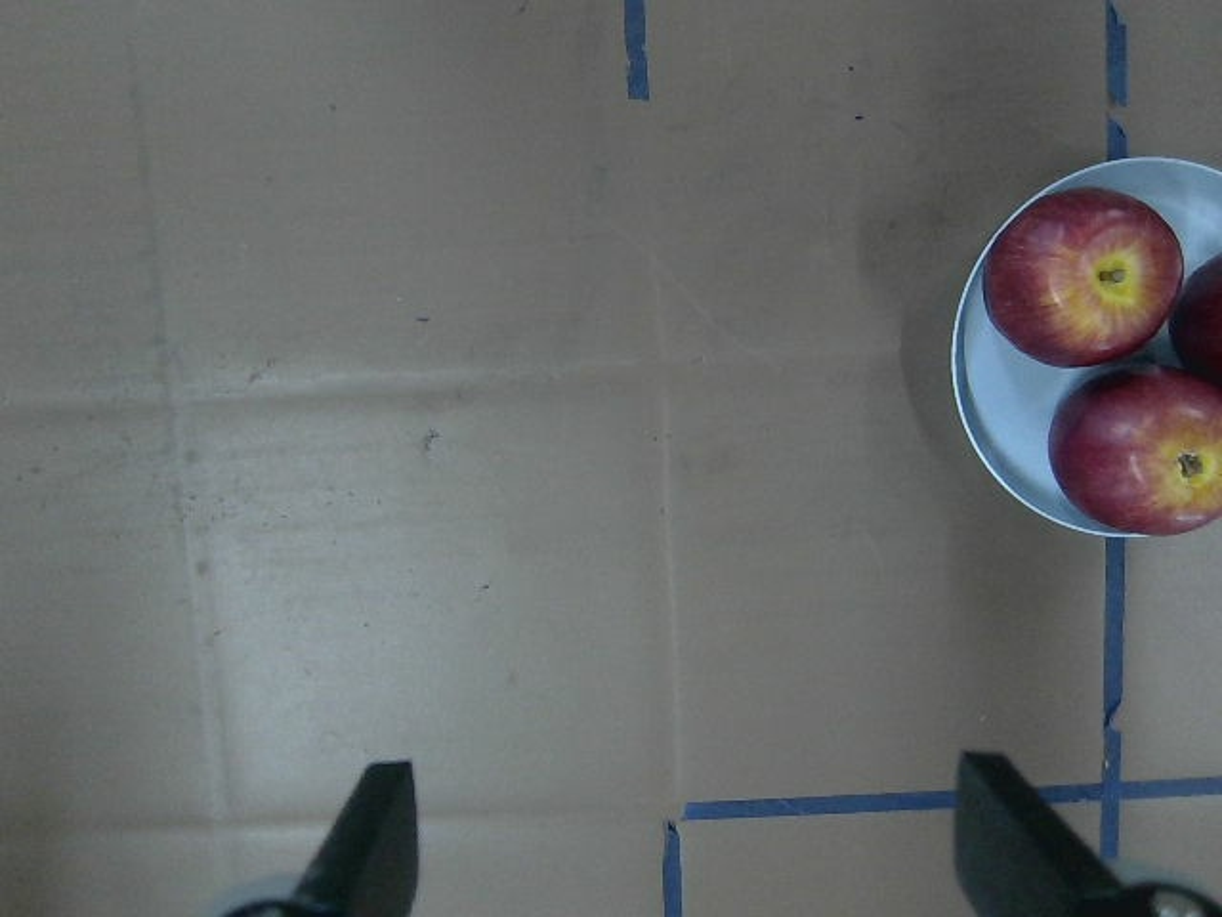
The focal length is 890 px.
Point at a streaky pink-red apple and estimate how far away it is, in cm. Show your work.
Pixel: (1083, 272)
Edge pixels: (1019, 213), (1146, 340)
Apparent size = √((1146 - 1019)² + (340 - 213)²) = 180 px
Physical size ≈ 7.7 cm
Depth = focal length · physical size / apparent size = 890 · 7.7 / 180 = 38.1 cm
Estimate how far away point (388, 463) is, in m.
0.456
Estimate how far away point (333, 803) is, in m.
0.479
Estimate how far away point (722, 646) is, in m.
0.467
